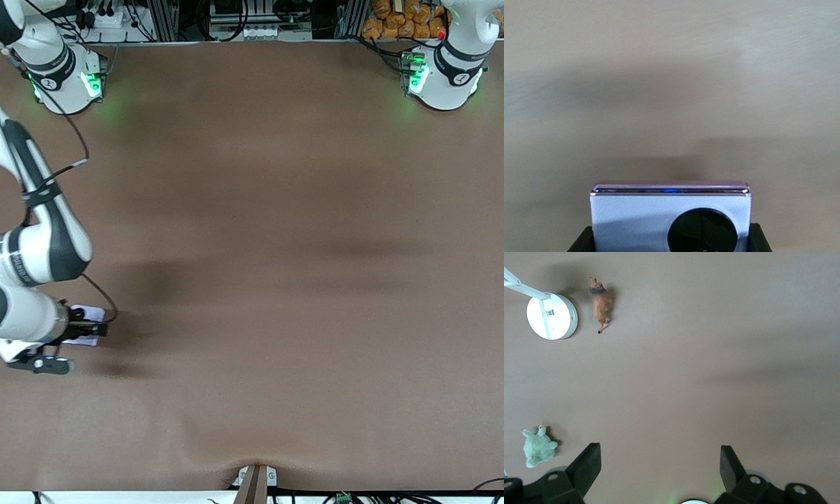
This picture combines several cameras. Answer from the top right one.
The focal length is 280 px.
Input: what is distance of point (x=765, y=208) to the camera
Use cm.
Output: I'd say 20.8 centimeters.
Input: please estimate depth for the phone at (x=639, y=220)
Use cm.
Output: 12.7 centimeters.
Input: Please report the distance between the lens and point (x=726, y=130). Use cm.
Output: It's roughly 20.0 centimeters from the lens.
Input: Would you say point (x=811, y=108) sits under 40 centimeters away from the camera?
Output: yes
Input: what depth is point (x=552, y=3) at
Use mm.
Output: Estimated at 194 millimeters.
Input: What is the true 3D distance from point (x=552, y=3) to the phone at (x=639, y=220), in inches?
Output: Around 6.1 inches.
